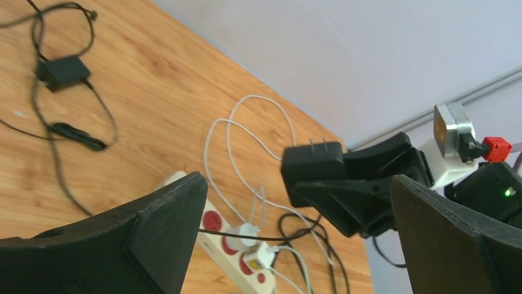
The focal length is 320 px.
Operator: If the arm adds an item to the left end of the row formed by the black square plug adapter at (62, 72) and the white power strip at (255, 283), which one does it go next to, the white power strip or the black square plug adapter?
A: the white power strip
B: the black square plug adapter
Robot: B
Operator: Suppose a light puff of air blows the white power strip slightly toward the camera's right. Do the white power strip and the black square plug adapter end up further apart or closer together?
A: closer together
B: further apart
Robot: B
